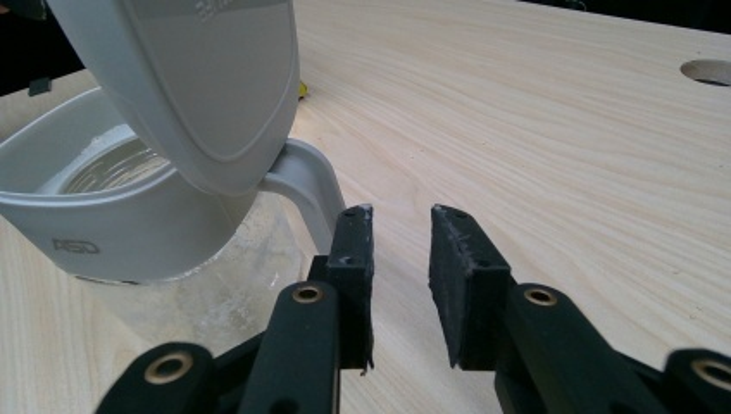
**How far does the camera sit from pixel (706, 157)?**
~234 mm

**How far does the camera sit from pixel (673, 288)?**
~174 mm

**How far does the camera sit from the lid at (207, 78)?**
~81 mm

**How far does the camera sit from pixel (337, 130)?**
~304 mm

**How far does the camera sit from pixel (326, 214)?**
~122 mm

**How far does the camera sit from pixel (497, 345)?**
~75 mm

